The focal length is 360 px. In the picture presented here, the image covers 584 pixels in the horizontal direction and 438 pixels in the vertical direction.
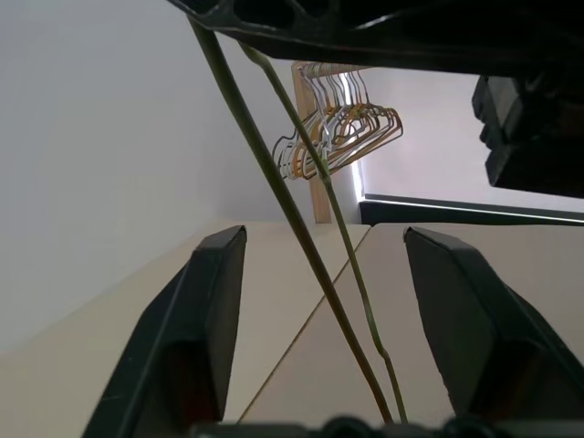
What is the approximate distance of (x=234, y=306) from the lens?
85mm

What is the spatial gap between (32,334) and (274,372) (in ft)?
1.235

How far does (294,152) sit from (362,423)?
1.980 ft

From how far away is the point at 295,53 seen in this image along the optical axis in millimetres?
75

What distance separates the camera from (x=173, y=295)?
0.067m

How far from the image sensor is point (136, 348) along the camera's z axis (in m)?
0.064

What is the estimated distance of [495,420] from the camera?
0.230 feet

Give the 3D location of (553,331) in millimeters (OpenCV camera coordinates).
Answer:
(48, 20, 65)

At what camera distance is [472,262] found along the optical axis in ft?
0.243

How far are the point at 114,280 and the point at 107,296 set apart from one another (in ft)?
0.092

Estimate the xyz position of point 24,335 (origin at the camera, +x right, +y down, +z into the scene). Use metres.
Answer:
(-0.377, 0.163, 0.504)

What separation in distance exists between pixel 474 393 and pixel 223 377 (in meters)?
0.050

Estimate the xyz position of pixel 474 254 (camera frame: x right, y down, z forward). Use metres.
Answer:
(0.039, 0.007, 0.076)

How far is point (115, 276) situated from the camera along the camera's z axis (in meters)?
0.626

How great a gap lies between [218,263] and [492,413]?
0.062 meters

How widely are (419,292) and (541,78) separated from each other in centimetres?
5.9

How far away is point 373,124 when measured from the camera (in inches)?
28.20

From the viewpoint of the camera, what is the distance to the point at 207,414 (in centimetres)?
7.2
